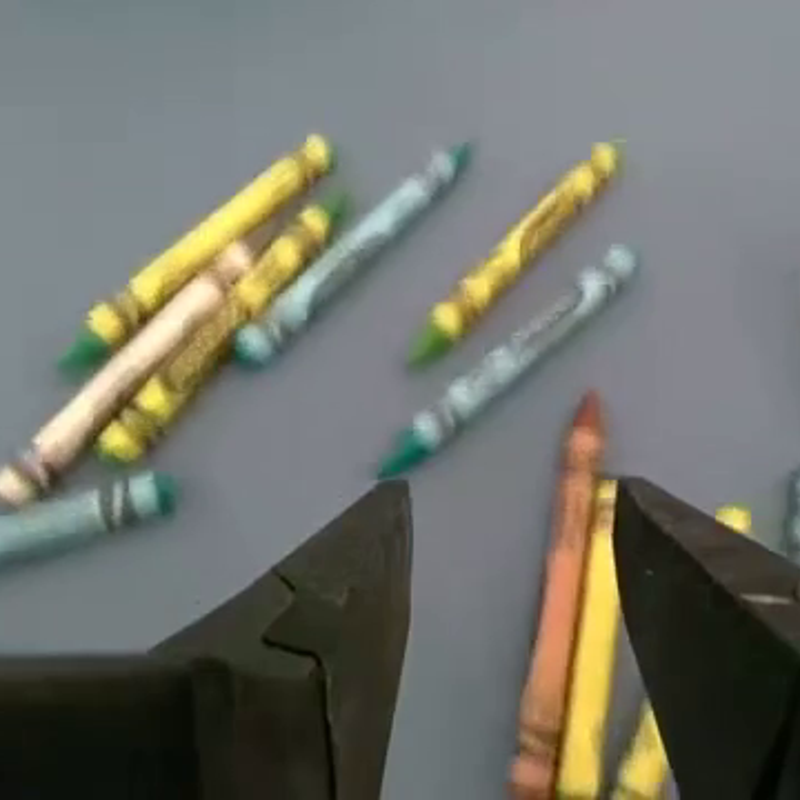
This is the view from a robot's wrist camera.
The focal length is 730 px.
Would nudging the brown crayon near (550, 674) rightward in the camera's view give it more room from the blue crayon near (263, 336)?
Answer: yes
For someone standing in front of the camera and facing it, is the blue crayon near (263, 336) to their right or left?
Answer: right
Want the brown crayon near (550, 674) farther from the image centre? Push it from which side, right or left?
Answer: left
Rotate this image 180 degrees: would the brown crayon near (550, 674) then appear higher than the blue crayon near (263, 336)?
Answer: yes
